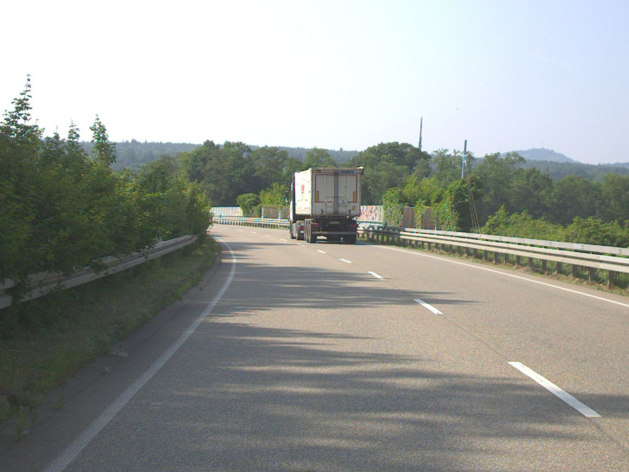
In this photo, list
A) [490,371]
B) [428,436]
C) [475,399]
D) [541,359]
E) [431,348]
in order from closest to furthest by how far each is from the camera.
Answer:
1. [428,436]
2. [475,399]
3. [490,371]
4. [541,359]
5. [431,348]

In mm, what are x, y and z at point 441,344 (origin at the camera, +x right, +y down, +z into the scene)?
(1527, 1288, 17849)

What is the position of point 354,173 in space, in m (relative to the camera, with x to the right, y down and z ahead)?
(1.99, -3.04, 72.87)

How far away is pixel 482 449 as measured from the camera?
982 cm

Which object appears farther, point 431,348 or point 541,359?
point 431,348

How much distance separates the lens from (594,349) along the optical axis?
17.3 meters

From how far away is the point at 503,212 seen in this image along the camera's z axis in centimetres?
7570

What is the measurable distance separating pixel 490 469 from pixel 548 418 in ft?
7.44

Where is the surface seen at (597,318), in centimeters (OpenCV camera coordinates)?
(434, 125, 2271)

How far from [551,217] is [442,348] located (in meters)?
52.9

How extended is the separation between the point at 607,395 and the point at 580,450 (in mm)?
3126

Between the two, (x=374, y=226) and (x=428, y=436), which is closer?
(x=428, y=436)

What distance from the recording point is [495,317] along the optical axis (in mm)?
22489

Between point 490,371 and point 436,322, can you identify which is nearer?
point 490,371

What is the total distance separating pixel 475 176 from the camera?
77.1 m

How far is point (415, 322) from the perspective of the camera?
21.3 m

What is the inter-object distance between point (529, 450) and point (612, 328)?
1125 centimetres

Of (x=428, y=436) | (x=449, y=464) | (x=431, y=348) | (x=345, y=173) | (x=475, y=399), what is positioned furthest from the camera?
(x=345, y=173)

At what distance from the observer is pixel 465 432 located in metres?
10.6

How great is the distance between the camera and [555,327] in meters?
20.8

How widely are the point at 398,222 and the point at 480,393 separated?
6664 centimetres

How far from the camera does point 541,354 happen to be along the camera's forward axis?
16.6 metres

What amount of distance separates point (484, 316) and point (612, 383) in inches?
357
